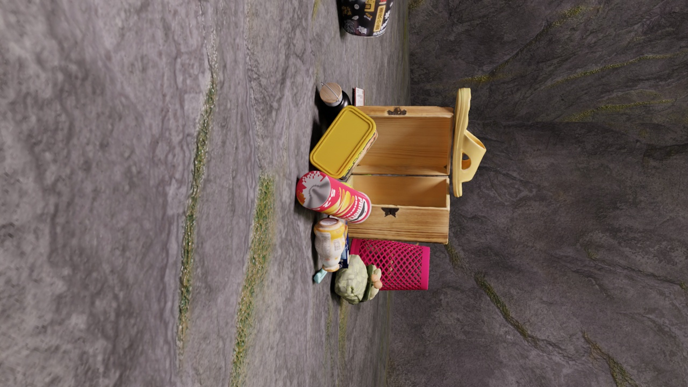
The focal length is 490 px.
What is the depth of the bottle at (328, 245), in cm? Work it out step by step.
Edge pixels: (333, 217), (326, 271)
Physical size ≈ 11.1 cm
Size in the image = √((333 − 326)² + (271 − 217)²) = 54 px
Depth = focal length × physical size / size in the image = 490 × 11.1 / 54 = 100.7 cm
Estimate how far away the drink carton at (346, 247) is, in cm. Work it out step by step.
Edge pixels: (334, 216), (346, 267)
Physical size ≈ 12.2 cm
Size in the image = √((346 − 334)² + (267 − 216)²) = 52 px
Depth = focal length × physical size / size in the image = 490 × 12.2 / 52 = 115.0 cm
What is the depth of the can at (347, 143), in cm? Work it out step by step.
Edge pixels: (365, 114), (323, 172)
Physical size ≈ 14.3 cm
Size in the image = √((365 − 323)² + (172 − 114)²) = 72 px
Depth = focal length × physical size / size in the image = 490 × 14.3 / 72 = 97.3 cm
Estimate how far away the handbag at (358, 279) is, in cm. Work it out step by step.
Edge pixels: (375, 265), (347, 302)
Physical size ≈ 11.8 cm
Size in the image = √((375 − 347)² + (302 − 265)²) = 46 px
Depth = focal length × physical size / size in the image = 490 × 11.8 / 46 = 125.7 cm
